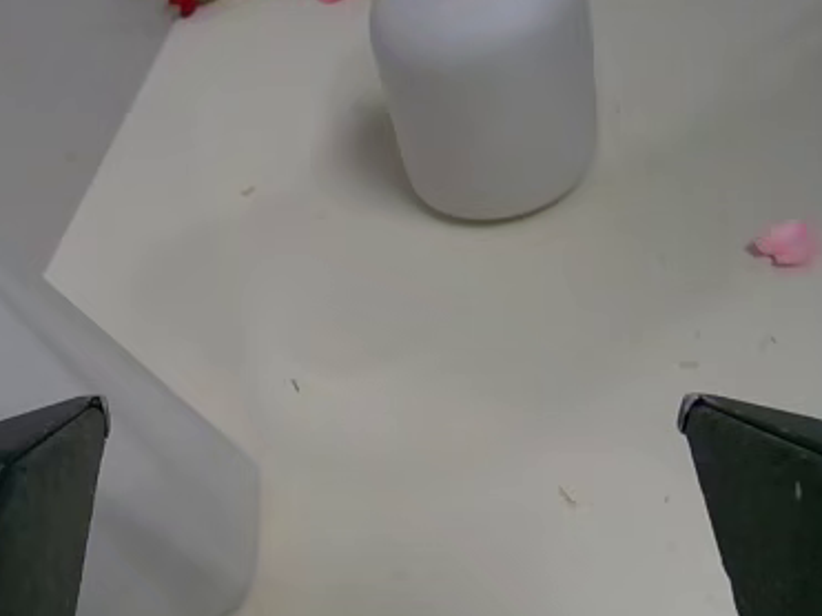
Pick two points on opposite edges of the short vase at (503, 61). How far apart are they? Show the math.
True size ≈ 7.1 cm
Opposite edges: (377, 70), (591, 56)
Size in the image = √((591 − 377)² + (70 − 56)²) = 214 px
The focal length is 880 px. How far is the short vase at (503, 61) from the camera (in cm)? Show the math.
Depth = focal length × true size / size in the image = 880 × 7.1 / 214 = 29.2 cm
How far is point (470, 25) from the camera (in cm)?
26.2
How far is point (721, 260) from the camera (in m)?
0.280
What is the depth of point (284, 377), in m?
0.308
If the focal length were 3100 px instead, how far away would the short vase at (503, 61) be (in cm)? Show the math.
Depth = focal length × true size / size in the image = 3100 × 7.1 / 214 = 102.9 cm
